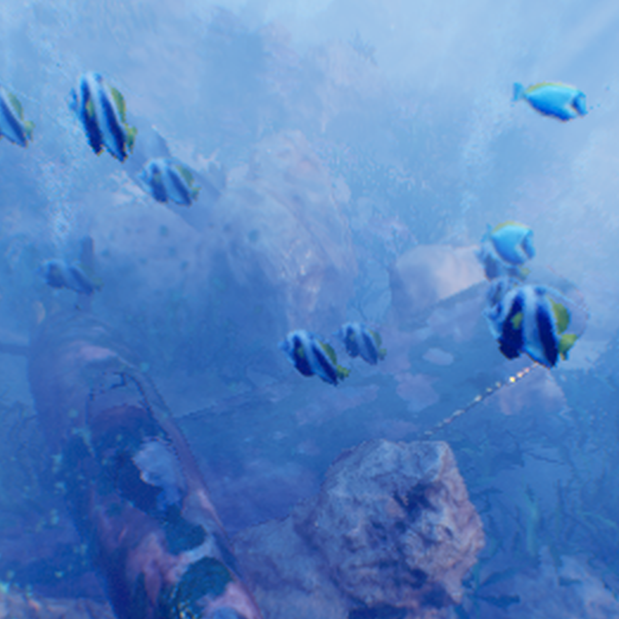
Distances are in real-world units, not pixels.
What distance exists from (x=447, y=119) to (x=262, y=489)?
17036 mm

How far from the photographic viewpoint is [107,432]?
25.4ft

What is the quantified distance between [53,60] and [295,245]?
36.4 feet

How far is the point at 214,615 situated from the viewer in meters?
4.86

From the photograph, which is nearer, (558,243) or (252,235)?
(252,235)

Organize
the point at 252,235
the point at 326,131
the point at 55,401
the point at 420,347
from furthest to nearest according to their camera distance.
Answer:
the point at 326,131
the point at 252,235
the point at 420,347
the point at 55,401

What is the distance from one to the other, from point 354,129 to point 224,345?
12.1m

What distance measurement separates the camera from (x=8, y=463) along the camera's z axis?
8578mm

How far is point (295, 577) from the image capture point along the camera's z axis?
6575 mm

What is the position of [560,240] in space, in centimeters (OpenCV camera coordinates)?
(724, -179, 2202)

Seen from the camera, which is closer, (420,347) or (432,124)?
(420,347)

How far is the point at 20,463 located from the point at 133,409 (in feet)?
4.84

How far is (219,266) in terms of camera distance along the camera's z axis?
13303 millimetres

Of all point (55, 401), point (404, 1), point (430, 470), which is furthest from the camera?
point (404, 1)

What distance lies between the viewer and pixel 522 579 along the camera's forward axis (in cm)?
868

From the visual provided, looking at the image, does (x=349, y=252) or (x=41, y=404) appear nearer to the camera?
(x=41, y=404)

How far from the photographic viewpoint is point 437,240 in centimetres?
1633

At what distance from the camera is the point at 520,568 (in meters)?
8.99

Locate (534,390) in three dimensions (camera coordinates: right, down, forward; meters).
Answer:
(3.73, 1.39, 12.26)

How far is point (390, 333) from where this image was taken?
10.7m

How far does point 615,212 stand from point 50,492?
2396cm

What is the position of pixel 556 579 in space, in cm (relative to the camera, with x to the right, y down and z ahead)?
(303, 332, 869)

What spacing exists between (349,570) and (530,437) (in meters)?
5.53
